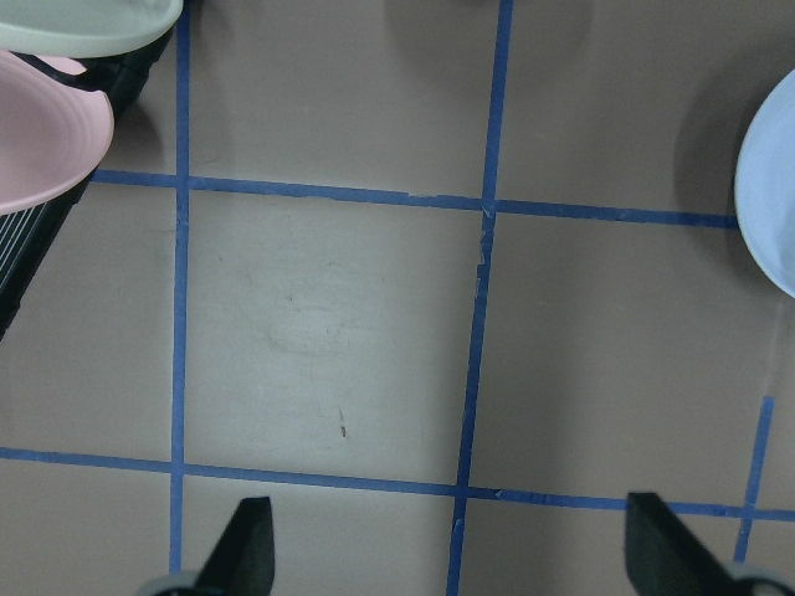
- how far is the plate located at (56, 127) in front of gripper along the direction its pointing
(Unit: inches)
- 10.4 in from the fingertips.
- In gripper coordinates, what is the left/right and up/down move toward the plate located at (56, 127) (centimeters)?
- It's 25.9 cm left and 15.2 cm up in the gripper's frame.
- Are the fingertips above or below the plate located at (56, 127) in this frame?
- The fingertips appear below the plate located at (56, 127) in the frame.
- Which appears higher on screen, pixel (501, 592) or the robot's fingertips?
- In the frame, the robot's fingertips appear higher than pixel (501, 592).
